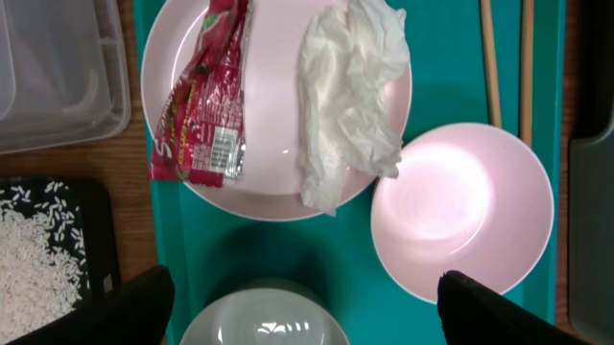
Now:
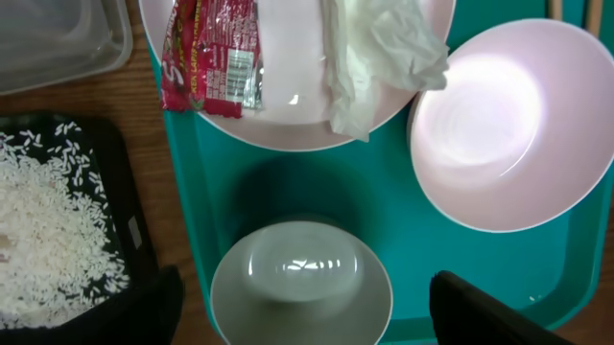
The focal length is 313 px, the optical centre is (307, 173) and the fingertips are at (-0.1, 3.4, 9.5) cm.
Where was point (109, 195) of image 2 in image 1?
[88, 253]
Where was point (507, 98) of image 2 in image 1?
[461, 182]
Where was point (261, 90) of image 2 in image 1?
[242, 163]
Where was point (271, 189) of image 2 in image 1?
[245, 254]
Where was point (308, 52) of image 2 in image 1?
[285, 133]
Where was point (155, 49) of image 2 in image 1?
[150, 125]
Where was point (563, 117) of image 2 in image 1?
[507, 203]
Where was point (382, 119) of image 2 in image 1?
[347, 196]
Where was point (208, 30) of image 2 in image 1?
[199, 110]
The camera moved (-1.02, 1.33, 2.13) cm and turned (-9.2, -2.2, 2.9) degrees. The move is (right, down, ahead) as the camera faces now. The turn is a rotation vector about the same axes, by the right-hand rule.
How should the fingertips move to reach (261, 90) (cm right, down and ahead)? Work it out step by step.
In image 1: (242, 163)
Lens distortion: small
Without the rotation = (242, 163) rotated by (9.2, 2.2, -2.9) degrees = (252, 115)
Disparity in y = 115 - 90 = 25 px
Pixels from centre = 115 - 173 = -58 px
Depth = (focal length × move down - pixels from centre × move ahead) / disparity = (313 × 1.33 - (-58) × 2.13) / 25 = (416.29 - (-123.54)) / 25 = 539.83 / 25 = 21.6 cm
Right of the camera = (x - centre x) × depth / focal length = (261 - 307) × 21.6 / 313 = -3.2 cm
Down from the camera = (y - centre y) × depth / focal length = (90 - 173) × 21.6 / 313 = -5.7 cm
From the fingertips = (right, down, depth) - fingertips = (-3.2, -5.7, 21.6) - (-0.1, 3.4, 9.5) = (-3.1, -9.1, 12.1) cm
Would the fingertips close on that exact spot? no
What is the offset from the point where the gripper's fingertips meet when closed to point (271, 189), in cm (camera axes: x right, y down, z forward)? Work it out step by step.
In image 1: (245, 254)
Lens distortion: small
Without the rotation = (245, 254) rotated by (9.2, 2.2, -2.9) degrees = (262, 204)
Disparity in y = 204 - 189 = 15 px
Pixels from centre = 204 - 173 = 31 px
Depth = (focal length × move down - pixels from centre × move ahead) / disparity = (313 × 1.33 - 31 × 2.13) / 15 = (416.29 - 66.03) / 15 = 350.26 / 15 = 23.4 cm
Right of the camera = (x - centre x) × depth / focal length = (271 - 307) × 23.4 / 313 = -2.7 cm
Down from the camera = (y - centre y) × depth / focal length = (189 - 173) × 23.4 / 313 = 1.2 cm
From the fingertips = (right, down, depth) - fingertips = (-2.7, 1.2, 23.4) - (-0.1, 3.4, 9.5) = (-2.6, -2.2, 13.9) cm
Would the fingertips close on that exact spot? no
